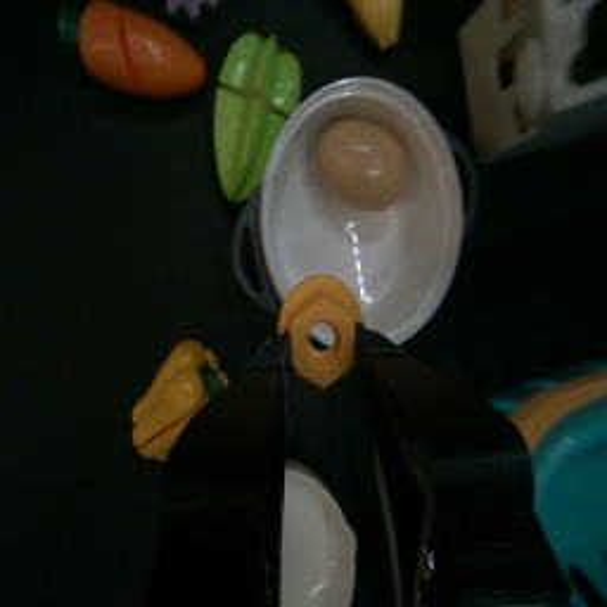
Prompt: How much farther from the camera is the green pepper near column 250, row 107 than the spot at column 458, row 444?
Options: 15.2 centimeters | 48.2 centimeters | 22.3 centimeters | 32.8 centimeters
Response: 15.2 centimeters

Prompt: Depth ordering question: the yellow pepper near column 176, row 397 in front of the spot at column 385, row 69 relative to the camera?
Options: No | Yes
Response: Yes

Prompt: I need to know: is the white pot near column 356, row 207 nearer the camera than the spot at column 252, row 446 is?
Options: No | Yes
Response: No

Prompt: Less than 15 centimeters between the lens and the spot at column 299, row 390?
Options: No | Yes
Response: No

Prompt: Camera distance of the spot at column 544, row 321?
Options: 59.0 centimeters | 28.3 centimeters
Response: 28.3 centimeters

